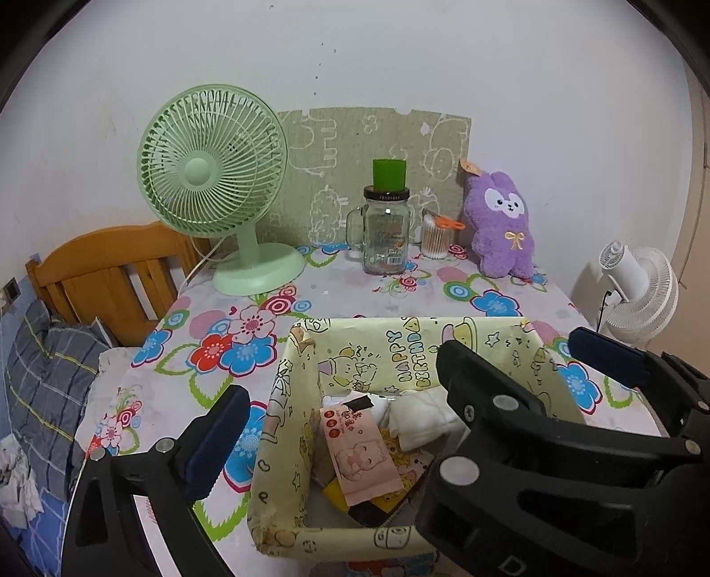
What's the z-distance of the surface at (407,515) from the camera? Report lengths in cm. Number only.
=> 14.4
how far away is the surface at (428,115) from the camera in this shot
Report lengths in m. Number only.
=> 0.443
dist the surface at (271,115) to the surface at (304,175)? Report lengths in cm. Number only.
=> 23.2
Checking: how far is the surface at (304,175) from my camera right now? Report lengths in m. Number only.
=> 0.505
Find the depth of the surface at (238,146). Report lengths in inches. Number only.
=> 10.7
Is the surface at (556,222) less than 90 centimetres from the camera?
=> yes
